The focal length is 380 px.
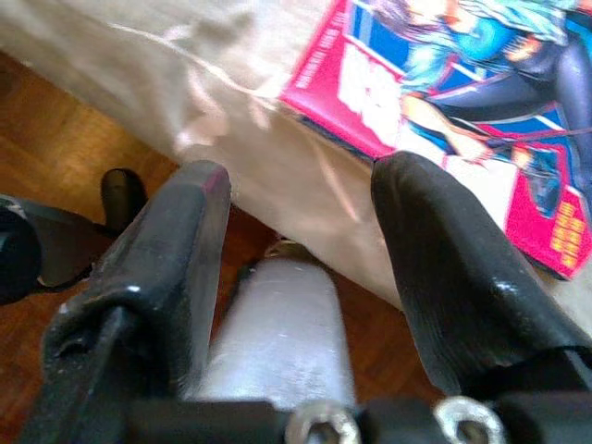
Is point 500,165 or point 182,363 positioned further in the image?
point 500,165

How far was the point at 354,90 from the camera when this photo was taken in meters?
0.208

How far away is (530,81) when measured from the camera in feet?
0.672

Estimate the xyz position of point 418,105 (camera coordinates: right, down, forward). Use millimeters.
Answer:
(72, -65, 209)

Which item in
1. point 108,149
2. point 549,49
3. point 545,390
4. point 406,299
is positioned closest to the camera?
point 545,390

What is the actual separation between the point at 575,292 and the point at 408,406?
0.220 m

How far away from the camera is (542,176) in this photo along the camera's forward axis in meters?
0.203

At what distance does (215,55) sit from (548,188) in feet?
0.683

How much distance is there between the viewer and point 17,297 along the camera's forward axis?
0.321m

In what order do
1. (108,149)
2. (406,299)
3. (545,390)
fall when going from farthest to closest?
(108,149) > (406,299) > (545,390)

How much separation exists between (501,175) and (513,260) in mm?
170

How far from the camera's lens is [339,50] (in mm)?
208

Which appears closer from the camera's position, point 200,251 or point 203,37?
point 200,251

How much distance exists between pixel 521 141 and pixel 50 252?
39.8cm

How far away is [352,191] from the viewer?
23.5 centimetres

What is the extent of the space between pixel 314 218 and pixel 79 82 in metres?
0.197

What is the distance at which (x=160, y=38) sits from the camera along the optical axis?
22.7cm

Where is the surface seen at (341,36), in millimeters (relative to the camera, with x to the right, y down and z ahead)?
(28, -104, 208)

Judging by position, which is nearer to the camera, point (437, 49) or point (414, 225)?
point (414, 225)

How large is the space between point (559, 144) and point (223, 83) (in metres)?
0.198

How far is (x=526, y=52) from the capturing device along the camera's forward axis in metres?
0.205

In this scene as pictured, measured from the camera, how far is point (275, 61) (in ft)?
0.719

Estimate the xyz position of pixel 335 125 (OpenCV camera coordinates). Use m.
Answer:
(0.024, -0.053, 0.208)
